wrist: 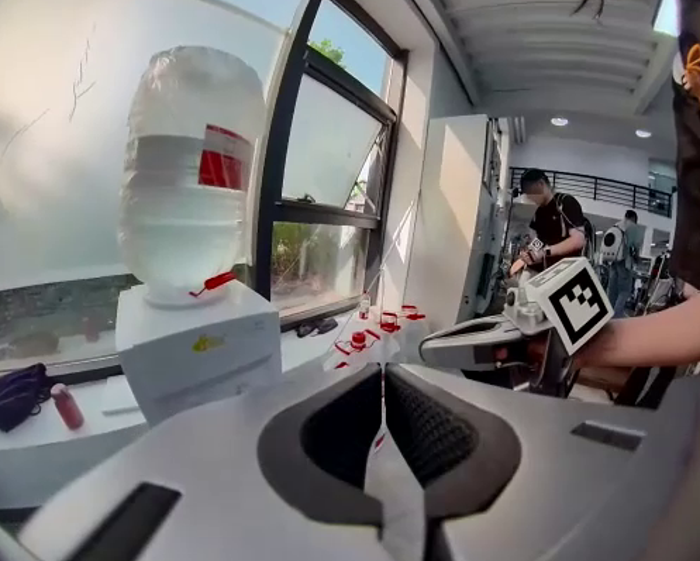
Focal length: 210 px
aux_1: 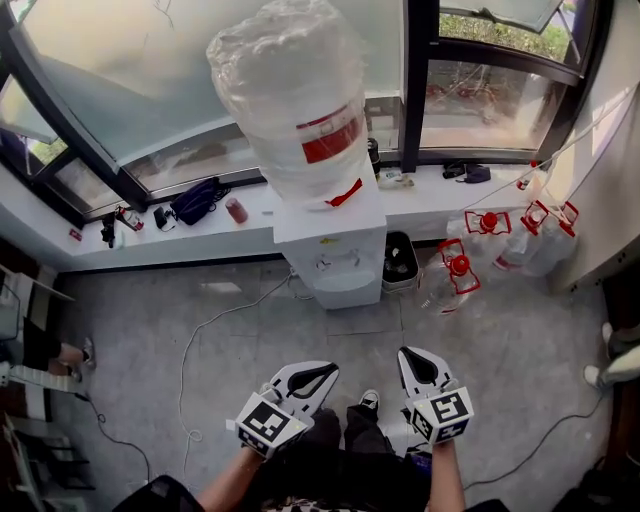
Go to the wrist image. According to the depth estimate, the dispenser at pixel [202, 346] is 333 millimetres from the camera.
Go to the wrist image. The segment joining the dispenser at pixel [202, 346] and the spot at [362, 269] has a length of 1493 millimetres.
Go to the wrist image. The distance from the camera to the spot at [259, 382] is 471 millimetres.
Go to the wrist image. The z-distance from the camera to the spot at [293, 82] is 792 millimetres.
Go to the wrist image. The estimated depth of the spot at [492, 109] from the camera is 1701 millimetres.
